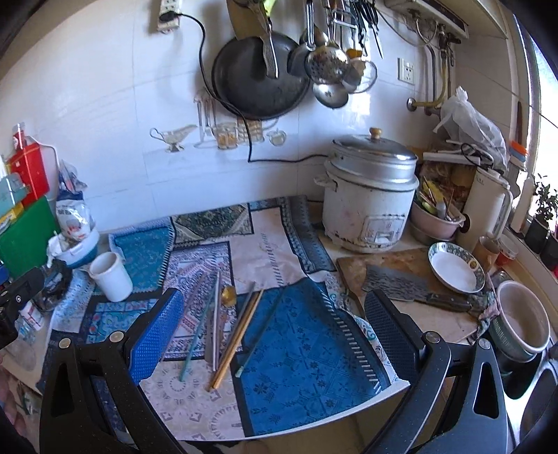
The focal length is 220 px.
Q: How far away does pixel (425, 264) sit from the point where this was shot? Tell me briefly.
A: In camera coordinates, pixel (425, 264) has a depth of 45.9 cm.
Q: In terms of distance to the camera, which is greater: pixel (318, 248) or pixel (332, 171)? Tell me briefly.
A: Of the pair pixel (318, 248) and pixel (332, 171), the one farther out is pixel (318, 248).
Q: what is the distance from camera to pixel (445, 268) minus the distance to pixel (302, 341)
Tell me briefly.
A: The additional distance from the camera to pixel (445, 268), beyond pixel (302, 341), is 7.8 cm.
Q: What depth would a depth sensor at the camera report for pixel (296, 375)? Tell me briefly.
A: The camera sees pixel (296, 375) at a depth of 29.4 cm.
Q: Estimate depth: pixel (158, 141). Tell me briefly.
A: The depth of pixel (158, 141) is 49.3 cm.
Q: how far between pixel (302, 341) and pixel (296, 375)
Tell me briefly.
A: Straight-line distance, pixel (302, 341) to pixel (296, 375): 6.9 cm.
